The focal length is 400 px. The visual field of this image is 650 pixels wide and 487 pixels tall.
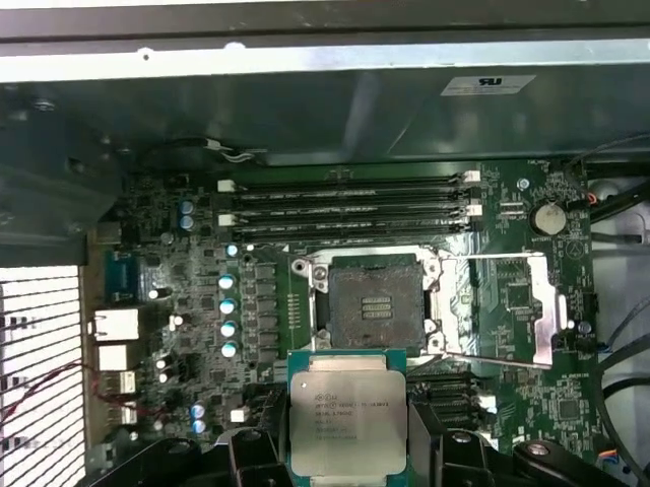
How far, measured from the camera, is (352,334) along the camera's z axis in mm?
251

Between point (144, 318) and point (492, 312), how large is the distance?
8.42 inches

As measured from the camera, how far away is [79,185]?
0.561 ft

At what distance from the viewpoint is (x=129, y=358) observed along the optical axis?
22.7 centimetres

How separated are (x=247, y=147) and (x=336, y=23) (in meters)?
0.125

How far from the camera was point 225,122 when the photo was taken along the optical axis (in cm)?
18.2

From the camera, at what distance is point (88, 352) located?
0.216 meters

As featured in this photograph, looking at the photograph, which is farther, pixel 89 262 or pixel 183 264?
pixel 183 264

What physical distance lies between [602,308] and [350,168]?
0.198 m

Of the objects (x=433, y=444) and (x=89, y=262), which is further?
(x=89, y=262)

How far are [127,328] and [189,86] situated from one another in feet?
0.469

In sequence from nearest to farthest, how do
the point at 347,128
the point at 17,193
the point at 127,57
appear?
the point at 127,57 < the point at 17,193 < the point at 347,128

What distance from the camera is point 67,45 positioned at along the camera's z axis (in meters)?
0.104

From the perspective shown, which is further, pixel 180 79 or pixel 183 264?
pixel 183 264

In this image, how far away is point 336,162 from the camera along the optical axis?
0.833ft

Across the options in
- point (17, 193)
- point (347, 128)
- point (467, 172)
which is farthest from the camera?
point (467, 172)

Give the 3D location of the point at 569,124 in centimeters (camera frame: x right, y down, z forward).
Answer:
(12.3, -6.2, 19.9)

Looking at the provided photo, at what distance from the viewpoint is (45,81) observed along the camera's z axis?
0.105m

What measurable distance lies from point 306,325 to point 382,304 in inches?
1.95

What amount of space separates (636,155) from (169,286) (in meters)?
0.319

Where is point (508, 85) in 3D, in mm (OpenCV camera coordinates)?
(69, -61, 150)

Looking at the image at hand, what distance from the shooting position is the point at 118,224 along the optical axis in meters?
0.227

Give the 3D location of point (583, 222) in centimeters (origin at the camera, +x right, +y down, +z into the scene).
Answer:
(17.0, -1.7, 26.1)
